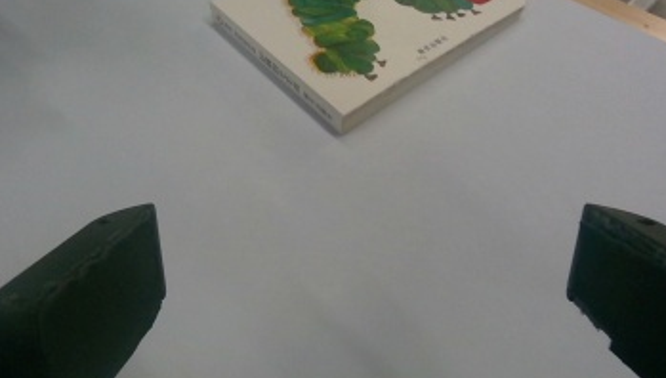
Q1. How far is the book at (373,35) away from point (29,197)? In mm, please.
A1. 204 mm

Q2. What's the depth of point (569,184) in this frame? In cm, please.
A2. 21.7 cm

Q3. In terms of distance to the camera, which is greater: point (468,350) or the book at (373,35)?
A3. the book at (373,35)

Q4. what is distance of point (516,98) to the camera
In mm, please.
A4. 249 mm

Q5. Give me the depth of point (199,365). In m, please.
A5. 0.159 m

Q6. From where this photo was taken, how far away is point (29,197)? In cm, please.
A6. 19.5 cm

